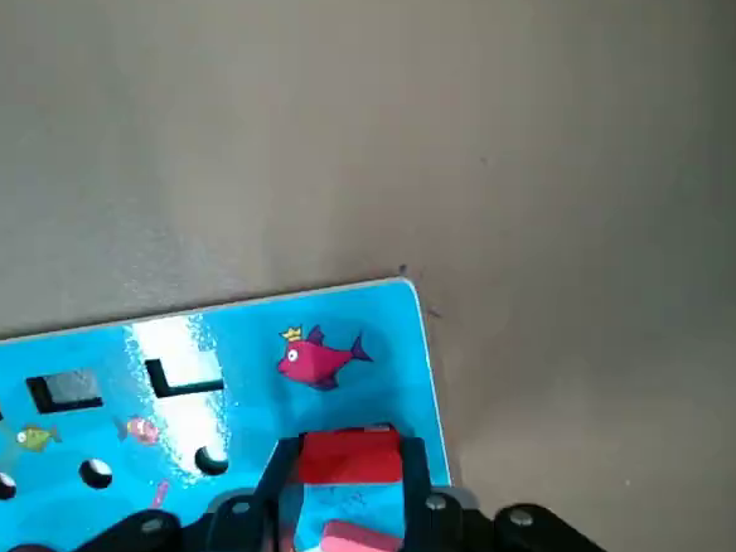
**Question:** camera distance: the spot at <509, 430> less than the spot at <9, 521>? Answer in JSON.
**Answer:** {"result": true}

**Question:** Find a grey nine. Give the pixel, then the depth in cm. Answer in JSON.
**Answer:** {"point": null, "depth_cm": null}

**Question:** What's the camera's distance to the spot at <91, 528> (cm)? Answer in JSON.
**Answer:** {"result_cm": 18.2}

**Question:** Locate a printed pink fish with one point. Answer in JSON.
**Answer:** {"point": [319, 357]}

